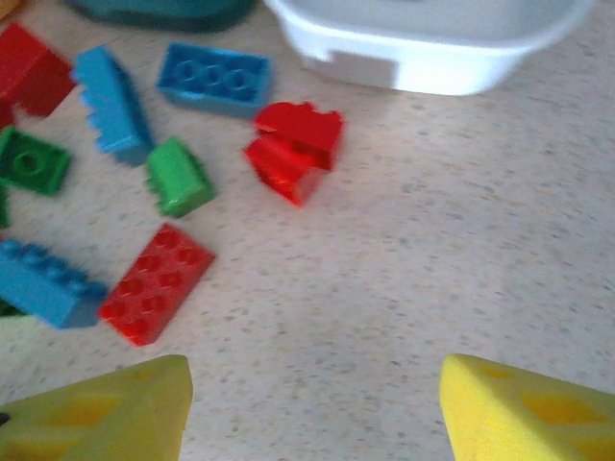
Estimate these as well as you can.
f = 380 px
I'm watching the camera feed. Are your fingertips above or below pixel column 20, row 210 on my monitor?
In the image, the fingertips are below pixel column 20, row 210.
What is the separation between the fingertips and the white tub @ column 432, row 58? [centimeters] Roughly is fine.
That's about 16 cm.
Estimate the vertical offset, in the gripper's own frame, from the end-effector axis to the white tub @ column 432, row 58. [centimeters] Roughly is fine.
It's 7 cm up.
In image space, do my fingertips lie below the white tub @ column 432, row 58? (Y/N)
Y.
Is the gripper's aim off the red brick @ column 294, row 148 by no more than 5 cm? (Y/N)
Y
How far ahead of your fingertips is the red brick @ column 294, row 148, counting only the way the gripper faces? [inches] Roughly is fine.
About 5 in.
